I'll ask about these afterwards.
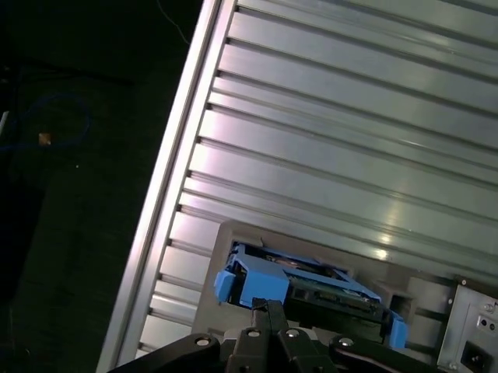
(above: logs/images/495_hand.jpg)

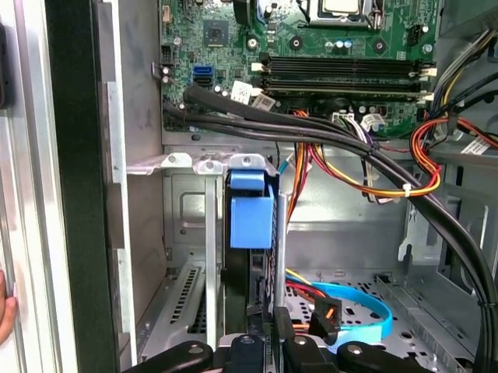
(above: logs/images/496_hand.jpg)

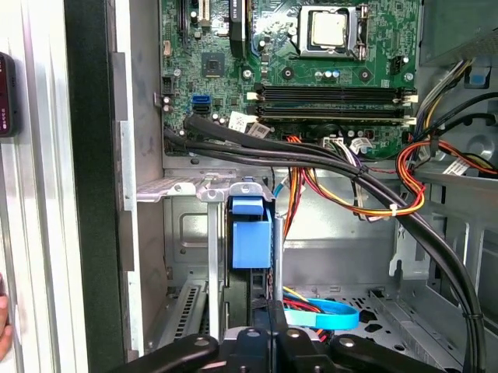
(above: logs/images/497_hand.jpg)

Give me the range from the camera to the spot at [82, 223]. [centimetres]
The camera is 14.8cm from the spot at [82, 223].
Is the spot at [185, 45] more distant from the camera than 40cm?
no
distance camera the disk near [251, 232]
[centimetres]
It's roughly 16.8cm from the lens.
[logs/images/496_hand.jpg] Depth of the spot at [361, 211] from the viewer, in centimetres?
It's roughly 31.8cm from the lens.
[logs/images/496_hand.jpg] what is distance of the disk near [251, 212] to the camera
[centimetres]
15.5cm, roughly.
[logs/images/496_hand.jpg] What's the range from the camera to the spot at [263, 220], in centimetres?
The depth is 15.6cm.
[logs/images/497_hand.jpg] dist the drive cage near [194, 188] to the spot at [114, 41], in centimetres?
The distance is about 8.0cm.
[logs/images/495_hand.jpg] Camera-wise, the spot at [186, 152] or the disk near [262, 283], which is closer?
Pretty sure it's the disk near [262, 283].
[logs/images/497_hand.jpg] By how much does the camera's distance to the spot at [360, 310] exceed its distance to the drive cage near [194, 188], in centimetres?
The spot at [360, 310] sits 14.2cm further back.
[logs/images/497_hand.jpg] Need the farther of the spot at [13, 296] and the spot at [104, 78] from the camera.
The spot at [13, 296] is further.
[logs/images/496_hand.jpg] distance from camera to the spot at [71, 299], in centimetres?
About 14.4cm from the camera.
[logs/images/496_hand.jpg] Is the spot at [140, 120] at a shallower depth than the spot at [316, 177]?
yes
